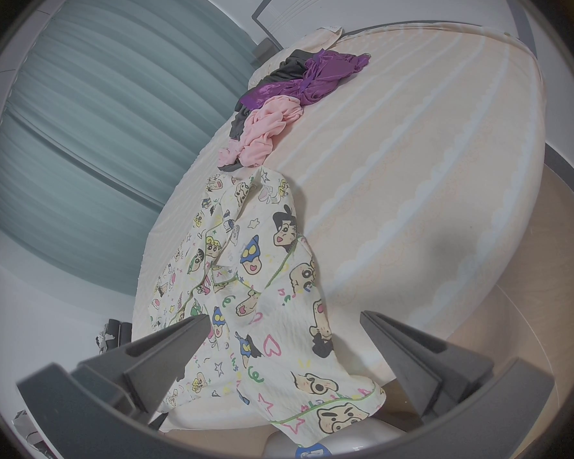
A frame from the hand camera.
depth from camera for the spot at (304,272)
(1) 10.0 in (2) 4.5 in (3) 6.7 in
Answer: 3
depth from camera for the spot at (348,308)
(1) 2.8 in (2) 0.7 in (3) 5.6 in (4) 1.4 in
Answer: 3
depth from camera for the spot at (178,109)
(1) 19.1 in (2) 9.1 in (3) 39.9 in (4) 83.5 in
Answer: 3
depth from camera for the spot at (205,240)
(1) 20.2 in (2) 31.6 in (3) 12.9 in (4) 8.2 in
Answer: 3
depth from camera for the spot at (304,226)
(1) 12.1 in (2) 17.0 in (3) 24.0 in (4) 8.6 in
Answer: 4
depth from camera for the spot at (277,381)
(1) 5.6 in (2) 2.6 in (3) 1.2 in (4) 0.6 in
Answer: 1
